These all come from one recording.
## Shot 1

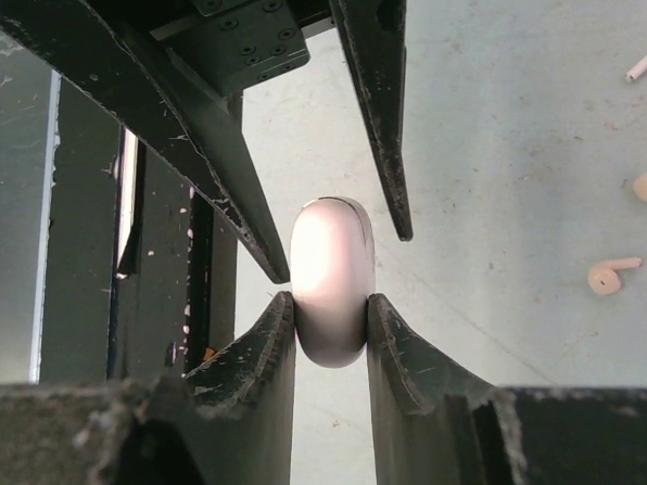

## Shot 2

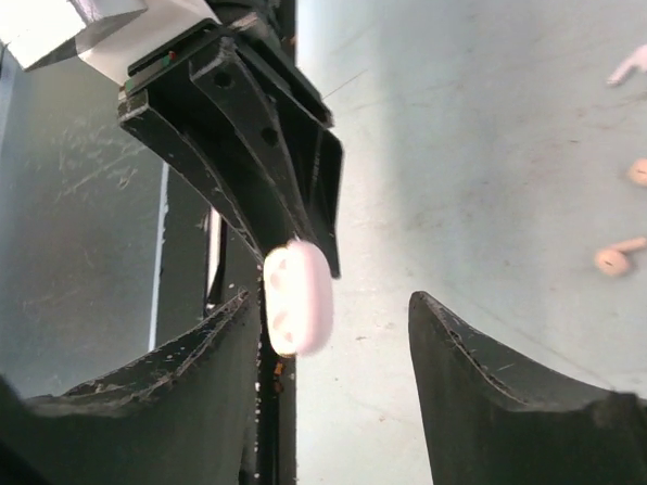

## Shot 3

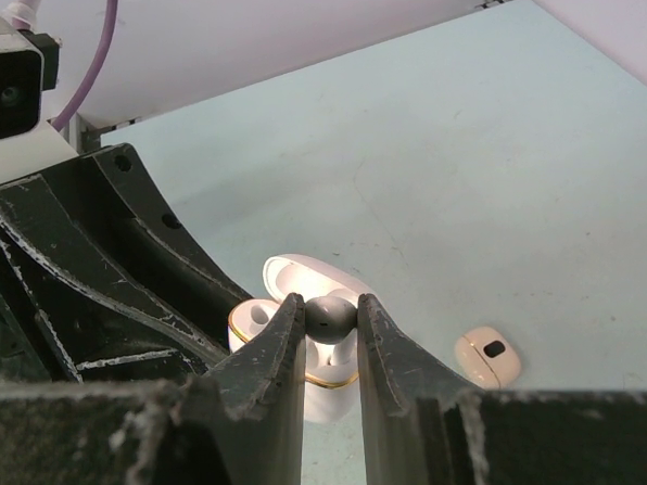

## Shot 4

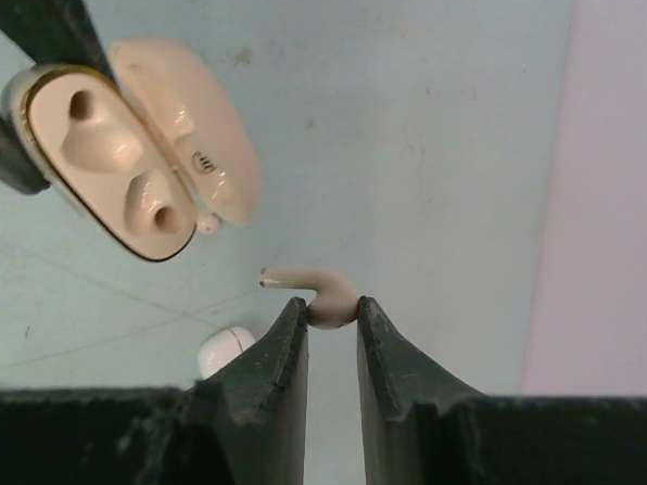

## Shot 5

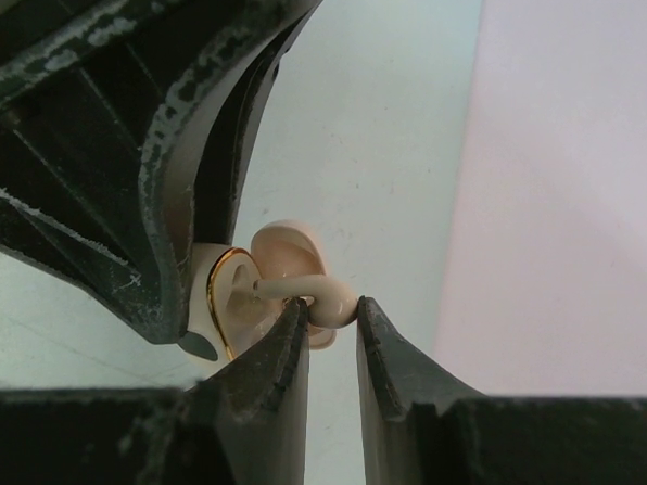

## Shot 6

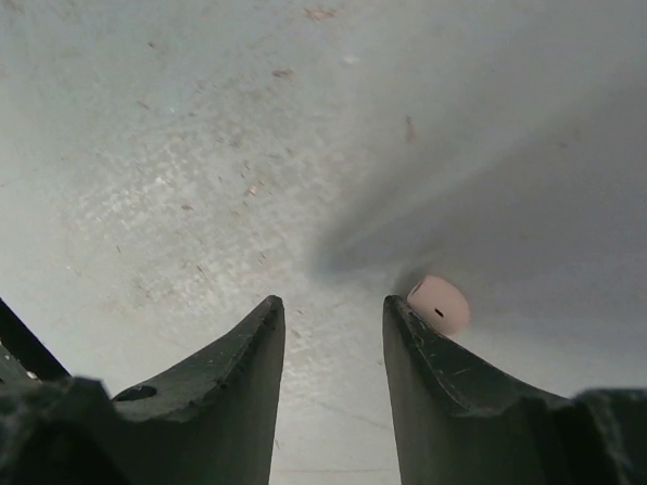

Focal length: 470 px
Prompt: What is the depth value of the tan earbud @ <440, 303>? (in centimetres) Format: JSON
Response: {"value_cm": 14.0}

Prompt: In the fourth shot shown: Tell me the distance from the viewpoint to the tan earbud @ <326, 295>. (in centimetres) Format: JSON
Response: {"value_cm": 13.9}

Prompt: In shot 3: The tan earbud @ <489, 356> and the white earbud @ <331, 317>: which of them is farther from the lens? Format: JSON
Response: {"value": "tan earbud"}

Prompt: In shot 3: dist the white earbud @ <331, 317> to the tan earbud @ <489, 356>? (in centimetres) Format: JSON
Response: {"value_cm": 29.2}

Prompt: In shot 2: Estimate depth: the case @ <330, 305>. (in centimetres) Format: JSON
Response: {"value_cm": 22.7}

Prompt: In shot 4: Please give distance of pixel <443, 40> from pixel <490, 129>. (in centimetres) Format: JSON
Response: {"value_cm": 12.1}

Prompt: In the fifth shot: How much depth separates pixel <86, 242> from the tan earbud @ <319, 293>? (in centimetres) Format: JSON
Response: {"value_cm": 2.9}

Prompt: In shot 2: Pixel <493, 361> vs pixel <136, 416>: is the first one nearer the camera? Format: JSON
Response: {"value": false}

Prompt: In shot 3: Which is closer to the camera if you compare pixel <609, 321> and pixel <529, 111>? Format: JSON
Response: {"value": "pixel <609, 321>"}

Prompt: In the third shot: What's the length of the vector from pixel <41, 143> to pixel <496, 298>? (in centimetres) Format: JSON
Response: {"value_cm": 38.9}

